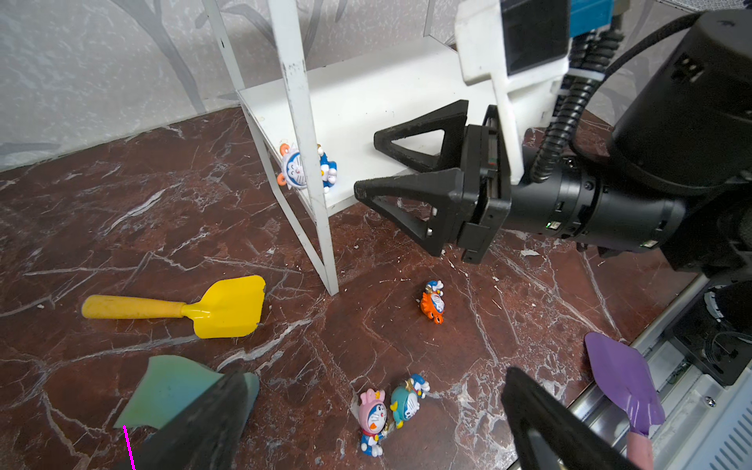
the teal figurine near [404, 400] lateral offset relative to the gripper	Right: 3.3 cm
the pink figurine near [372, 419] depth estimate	26.0 cm
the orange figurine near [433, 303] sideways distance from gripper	Right: 7.5 cm
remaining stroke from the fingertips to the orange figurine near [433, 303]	19.1 cm
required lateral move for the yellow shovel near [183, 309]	Left
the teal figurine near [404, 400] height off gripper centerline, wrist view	Down: 17.5 cm
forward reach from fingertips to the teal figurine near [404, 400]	10.7 cm
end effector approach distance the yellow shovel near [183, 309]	19.1 cm
